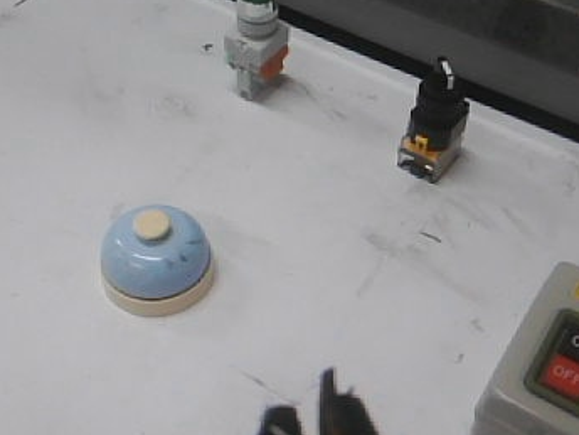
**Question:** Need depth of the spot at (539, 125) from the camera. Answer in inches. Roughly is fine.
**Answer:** ~23 inches.

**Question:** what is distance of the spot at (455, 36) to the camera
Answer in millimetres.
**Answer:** ~566 millimetres.

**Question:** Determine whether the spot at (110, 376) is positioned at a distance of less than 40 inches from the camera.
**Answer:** Yes.

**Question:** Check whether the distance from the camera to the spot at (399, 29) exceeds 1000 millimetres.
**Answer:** No.

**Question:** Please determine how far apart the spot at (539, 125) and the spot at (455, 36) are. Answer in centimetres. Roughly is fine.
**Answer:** ~9 centimetres.

